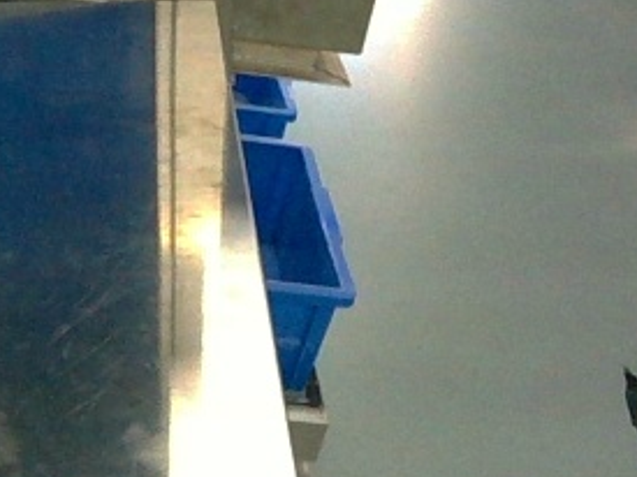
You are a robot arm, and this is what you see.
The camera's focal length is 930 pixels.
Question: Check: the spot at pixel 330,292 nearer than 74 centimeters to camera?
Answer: No.

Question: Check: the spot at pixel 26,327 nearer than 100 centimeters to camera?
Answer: Yes.

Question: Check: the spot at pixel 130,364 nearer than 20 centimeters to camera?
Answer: No.

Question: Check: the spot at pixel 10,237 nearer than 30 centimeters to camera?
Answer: No.

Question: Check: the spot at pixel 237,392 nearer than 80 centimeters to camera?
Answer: Yes.

